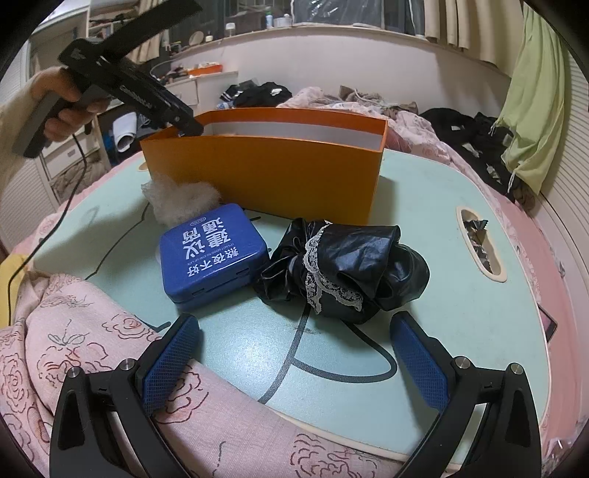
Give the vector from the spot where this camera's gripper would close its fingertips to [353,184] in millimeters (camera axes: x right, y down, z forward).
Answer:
(37, -78, 8)

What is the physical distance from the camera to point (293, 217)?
177 millimetres

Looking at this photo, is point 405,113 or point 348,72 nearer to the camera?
point 405,113

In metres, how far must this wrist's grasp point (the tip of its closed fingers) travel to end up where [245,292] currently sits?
0.03

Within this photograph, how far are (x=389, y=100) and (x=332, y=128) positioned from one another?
115.6 centimetres

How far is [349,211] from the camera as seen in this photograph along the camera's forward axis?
0.502 ft

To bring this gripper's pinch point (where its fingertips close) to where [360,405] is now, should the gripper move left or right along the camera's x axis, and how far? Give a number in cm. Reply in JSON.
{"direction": "right", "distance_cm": 3.0}

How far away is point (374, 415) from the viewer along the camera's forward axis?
80 millimetres

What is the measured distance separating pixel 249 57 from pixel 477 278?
1.70 meters

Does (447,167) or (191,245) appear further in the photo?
(447,167)

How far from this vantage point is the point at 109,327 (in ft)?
0.29

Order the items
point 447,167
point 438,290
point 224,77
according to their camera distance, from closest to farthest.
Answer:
point 438,290, point 447,167, point 224,77

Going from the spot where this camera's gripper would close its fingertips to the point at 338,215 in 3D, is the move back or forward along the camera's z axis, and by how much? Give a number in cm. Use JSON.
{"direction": "forward", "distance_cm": 3.0}

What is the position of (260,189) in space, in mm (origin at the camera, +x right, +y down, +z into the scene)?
(-26, -47, 169)

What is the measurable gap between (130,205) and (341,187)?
0.24m

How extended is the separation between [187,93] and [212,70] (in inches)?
11.01

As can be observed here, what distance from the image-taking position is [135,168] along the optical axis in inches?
11.92

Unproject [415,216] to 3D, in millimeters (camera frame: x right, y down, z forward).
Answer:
(112, -31, 188)

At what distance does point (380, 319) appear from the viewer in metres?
0.12

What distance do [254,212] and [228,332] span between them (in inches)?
4.26

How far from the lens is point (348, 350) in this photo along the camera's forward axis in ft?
0.35

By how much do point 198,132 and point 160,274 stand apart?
0.15m

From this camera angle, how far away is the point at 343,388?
0.09 meters

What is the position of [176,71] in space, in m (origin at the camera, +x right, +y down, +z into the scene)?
(-0.952, -1.435, 1.208)

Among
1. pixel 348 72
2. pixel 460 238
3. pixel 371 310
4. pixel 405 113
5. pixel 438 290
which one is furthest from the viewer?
pixel 348 72

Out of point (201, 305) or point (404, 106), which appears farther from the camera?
point (404, 106)

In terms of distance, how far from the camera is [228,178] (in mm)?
172
